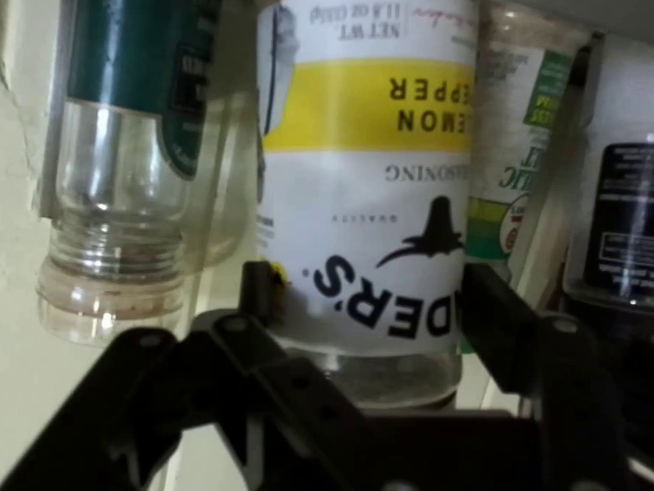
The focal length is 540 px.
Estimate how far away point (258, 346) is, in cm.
11.2
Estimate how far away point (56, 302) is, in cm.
16.8
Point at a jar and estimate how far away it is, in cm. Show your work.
Position in the image: (370, 117)
Opposite edges: (260, 190), (468, 190)
Size in the image = 468 − 260 = 208 px
Real size ≈ 5.7 cm
Distance from the camera = focal length × real size / size in the image = 540 × 5.7 / 208 = 14.8 cm
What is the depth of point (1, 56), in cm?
18.1
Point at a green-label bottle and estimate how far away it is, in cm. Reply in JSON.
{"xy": [125, 80], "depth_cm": 15.4}
